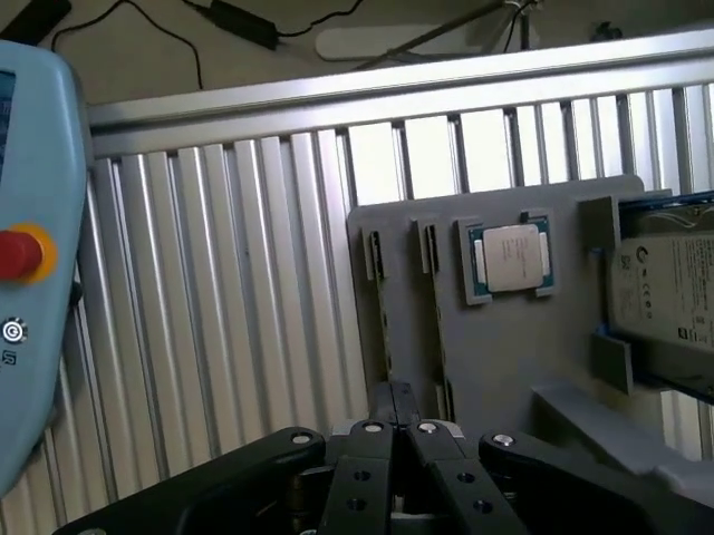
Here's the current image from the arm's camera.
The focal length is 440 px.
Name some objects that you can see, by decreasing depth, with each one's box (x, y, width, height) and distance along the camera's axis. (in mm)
black power adapter: [186, 0, 93, 50]; 1133 mm
gray plastic tray: [348, 176, 312, 260]; 309 mm

